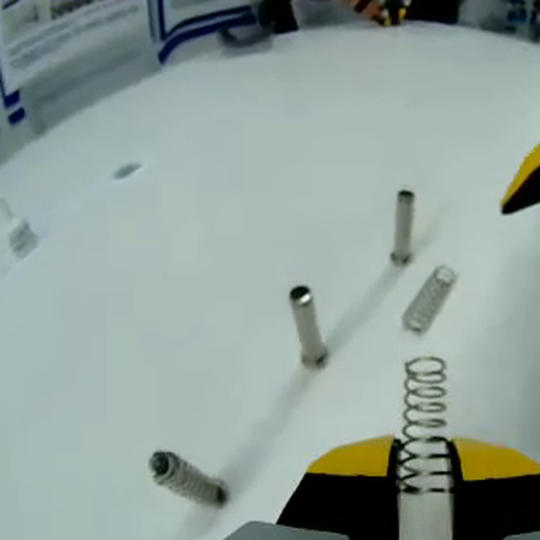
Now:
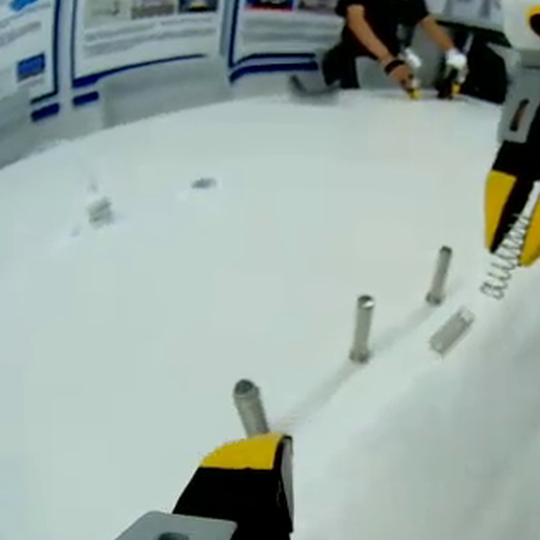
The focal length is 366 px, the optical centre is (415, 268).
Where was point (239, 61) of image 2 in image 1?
[172, 30]
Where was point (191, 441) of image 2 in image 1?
[146, 503]
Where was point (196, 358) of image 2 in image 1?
[132, 396]
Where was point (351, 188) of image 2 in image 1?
[291, 137]
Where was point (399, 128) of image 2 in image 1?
[343, 61]
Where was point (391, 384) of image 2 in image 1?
[361, 387]
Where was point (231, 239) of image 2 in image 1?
[157, 231]
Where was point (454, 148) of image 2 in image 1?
[407, 73]
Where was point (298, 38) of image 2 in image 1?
out of view
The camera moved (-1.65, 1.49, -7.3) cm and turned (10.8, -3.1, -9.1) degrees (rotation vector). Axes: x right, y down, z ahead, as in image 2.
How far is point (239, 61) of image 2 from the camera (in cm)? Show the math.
In image 1: (172, 30)
Lens distortion: too large to triangulate
Depth ≈ 185.0 cm
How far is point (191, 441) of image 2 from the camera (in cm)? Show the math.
In image 1: (146, 503)
Lens distortion: too large to triangulate
Depth ≈ 18.4 cm
